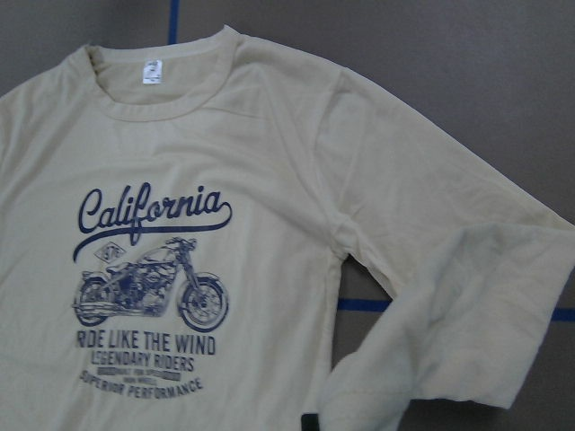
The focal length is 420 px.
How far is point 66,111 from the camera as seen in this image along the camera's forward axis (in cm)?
46.6

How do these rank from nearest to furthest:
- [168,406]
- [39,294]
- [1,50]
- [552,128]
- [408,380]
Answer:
[408,380] < [552,128] < [168,406] < [39,294] < [1,50]

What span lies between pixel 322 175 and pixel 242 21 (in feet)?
0.608

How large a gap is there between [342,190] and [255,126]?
4.31 inches

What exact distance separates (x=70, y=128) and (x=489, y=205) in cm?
43.3

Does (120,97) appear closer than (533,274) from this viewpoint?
No

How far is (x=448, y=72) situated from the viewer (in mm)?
364

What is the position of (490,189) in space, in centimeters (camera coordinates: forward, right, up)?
(34.3, 16.7, 2.1)

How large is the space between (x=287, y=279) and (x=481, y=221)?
17.0cm

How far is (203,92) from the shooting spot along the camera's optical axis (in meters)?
0.424

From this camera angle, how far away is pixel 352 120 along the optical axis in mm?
379

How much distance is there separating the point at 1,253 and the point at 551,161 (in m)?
0.554

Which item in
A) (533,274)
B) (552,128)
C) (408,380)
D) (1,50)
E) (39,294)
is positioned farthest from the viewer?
(1,50)

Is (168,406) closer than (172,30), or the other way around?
(168,406)

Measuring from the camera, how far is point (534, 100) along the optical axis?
0.343 meters

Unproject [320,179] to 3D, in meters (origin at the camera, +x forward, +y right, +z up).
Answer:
(0.376, 0.029, 0.032)

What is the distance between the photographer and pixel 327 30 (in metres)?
0.398

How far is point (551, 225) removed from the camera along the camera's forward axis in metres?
0.326

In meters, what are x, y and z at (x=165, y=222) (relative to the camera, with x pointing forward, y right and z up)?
(0.411, -0.122, -0.008)

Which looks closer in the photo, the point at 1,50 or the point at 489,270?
the point at 489,270

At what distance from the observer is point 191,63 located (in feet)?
1.417

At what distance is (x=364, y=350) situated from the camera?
0.257 meters

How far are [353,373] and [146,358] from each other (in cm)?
23.4
